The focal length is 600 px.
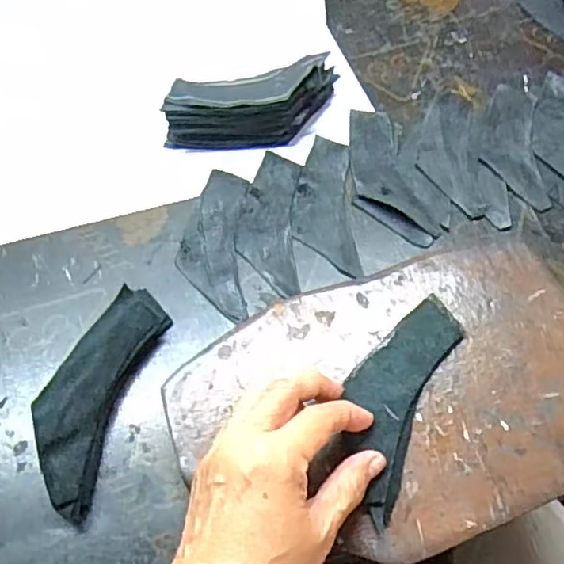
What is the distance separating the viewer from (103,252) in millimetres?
450

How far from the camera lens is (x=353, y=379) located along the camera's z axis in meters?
0.368

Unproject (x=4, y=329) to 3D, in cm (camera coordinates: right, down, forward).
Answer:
(-19.3, 3.3, 41.7)

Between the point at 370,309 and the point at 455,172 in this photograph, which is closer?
the point at 370,309

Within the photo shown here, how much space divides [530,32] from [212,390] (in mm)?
459

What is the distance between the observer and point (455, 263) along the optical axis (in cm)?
42.0

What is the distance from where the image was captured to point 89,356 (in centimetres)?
38.6

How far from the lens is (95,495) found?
36.0 cm

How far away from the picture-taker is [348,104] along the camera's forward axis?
0.524m

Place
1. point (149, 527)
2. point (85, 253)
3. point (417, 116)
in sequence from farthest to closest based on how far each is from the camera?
point (417, 116), point (85, 253), point (149, 527)

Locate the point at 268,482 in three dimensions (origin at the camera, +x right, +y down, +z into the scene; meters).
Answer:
(-0.006, 0.094, 0.281)

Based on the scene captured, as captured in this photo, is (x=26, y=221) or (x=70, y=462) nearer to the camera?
(x=70, y=462)

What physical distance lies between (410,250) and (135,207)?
0.227 meters

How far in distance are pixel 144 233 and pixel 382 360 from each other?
206mm

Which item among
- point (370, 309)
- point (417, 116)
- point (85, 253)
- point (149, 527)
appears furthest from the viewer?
point (417, 116)

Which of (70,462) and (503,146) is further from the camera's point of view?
(503,146)

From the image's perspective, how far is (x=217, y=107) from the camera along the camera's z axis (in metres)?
0.471

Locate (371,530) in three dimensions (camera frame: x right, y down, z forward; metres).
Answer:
(0.048, 0.135, 0.326)

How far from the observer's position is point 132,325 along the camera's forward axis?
15.71 inches

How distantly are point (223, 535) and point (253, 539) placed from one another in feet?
0.049

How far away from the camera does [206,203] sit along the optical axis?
47.1 centimetres

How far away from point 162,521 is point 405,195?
0.289m

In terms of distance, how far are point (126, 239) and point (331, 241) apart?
155 millimetres
